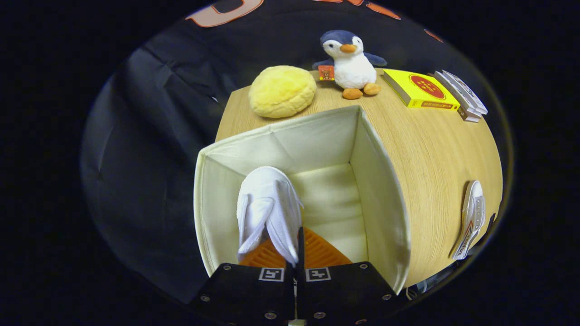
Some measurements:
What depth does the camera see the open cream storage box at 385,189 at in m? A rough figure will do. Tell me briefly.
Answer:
0.12 m from the camera.
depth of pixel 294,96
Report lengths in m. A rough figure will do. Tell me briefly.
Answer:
Around 0.27 m.
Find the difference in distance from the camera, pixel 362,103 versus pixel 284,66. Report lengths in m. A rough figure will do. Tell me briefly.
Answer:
0.04 m more distance.
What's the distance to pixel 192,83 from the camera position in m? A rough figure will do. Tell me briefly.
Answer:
The depth is 0.47 m.
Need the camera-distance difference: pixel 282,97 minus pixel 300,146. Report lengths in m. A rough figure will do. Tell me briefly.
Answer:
By about 0.08 m.
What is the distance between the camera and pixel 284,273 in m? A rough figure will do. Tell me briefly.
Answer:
0.06 m or so.
